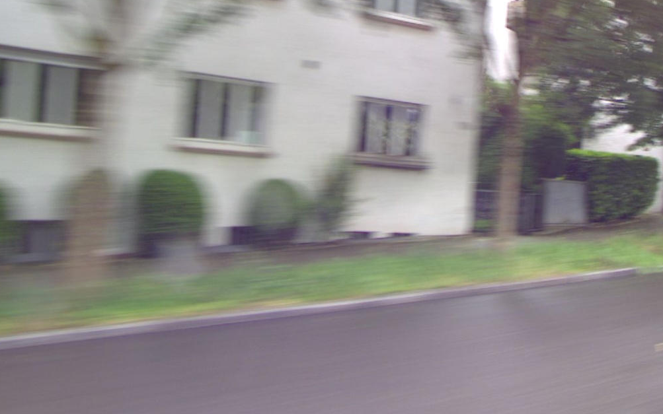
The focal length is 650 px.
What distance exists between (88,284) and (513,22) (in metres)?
7.54

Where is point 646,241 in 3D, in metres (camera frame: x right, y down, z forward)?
(6.46, 0.69, 13.05)

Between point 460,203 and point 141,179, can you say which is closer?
point 141,179

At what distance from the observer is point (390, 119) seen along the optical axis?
542 inches

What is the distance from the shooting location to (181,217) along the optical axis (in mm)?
11139

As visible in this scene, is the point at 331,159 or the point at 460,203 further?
the point at 460,203

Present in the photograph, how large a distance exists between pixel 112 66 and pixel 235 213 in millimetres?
5418

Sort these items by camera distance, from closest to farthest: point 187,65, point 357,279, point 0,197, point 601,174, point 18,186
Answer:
point 357,279 → point 0,197 → point 18,186 → point 187,65 → point 601,174

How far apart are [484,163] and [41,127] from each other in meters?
10.8

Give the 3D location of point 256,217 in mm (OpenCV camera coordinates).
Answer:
(-1338, 178, 11941)

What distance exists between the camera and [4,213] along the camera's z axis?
33.2 feet

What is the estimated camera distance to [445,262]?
1002 centimetres

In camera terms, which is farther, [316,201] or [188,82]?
[188,82]

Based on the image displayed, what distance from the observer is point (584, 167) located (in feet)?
57.2

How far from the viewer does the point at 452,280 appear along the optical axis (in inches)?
348

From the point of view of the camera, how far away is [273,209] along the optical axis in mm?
11930

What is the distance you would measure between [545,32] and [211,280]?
315 inches

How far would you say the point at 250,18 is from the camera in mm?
12253

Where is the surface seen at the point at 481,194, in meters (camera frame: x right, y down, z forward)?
(3.53, -0.29, 15.06)

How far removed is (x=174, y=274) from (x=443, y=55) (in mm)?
7938

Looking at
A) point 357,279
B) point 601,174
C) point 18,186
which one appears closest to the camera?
point 357,279

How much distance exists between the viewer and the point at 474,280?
29.7ft

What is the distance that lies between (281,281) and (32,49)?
6.01m
